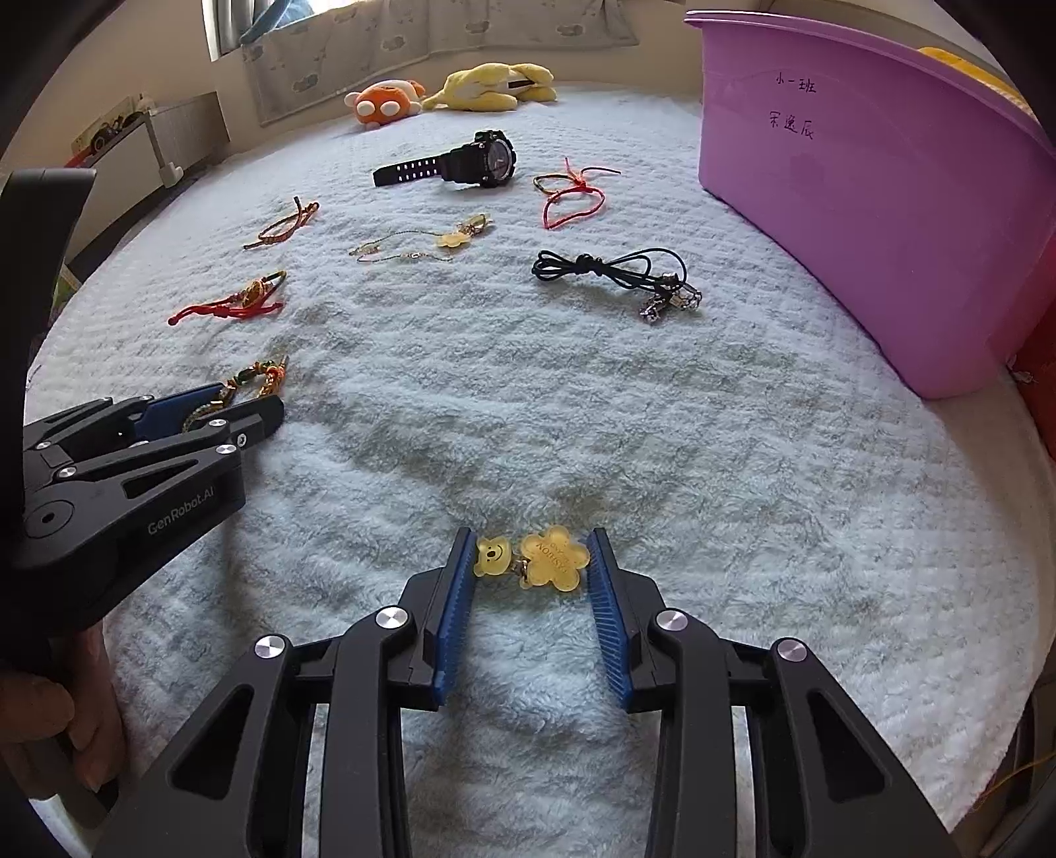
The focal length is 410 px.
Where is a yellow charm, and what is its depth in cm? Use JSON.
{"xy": [555, 558], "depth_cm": 11.2}
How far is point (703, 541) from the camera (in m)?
0.12
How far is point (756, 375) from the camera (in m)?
0.15
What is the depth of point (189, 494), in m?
0.08
